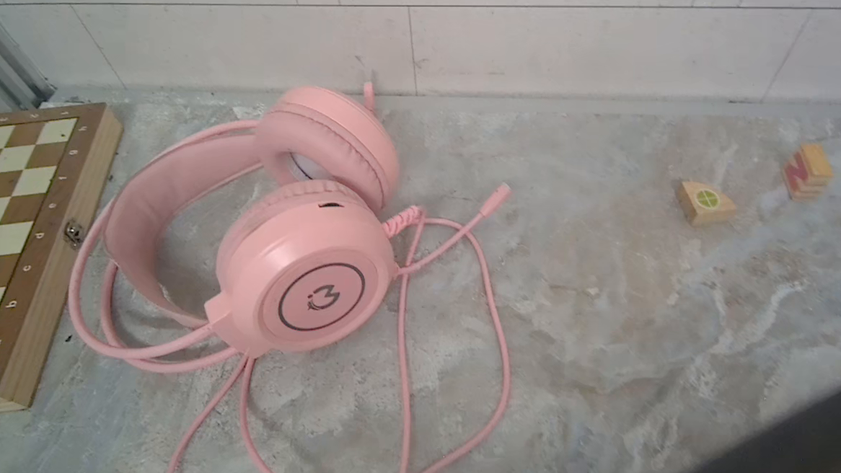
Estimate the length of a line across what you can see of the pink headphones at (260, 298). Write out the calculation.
Physical size ≈ 28.9 cm
Endpoints: (119, 194), (467, 452)
Size in the image = √((467 − 119)² + (452 − 194)²) = 433 px
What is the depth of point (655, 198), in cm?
38.2
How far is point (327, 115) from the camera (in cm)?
30.3
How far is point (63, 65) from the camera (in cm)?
48.9
